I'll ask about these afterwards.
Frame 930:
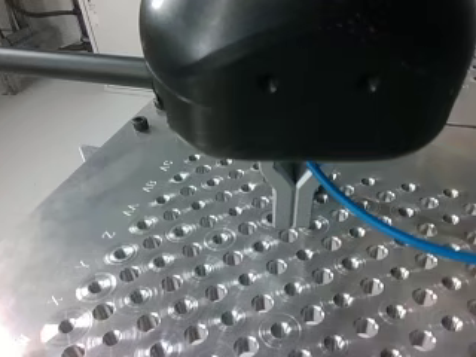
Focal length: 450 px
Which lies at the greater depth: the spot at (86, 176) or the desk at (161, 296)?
spot at (86, 176)
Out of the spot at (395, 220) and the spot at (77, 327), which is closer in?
spot at (77, 327)
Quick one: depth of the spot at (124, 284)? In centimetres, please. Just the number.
19.4
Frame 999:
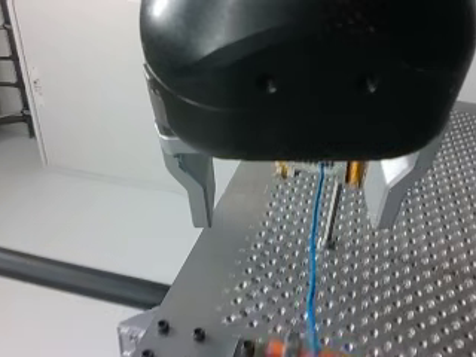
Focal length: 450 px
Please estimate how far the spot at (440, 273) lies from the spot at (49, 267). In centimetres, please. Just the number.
39.4
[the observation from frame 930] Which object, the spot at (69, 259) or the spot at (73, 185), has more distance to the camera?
spot at (73, 185)
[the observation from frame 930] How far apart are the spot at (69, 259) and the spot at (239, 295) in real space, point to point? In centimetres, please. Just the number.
8.2
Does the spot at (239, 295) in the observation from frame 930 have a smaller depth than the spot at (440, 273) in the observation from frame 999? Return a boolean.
True
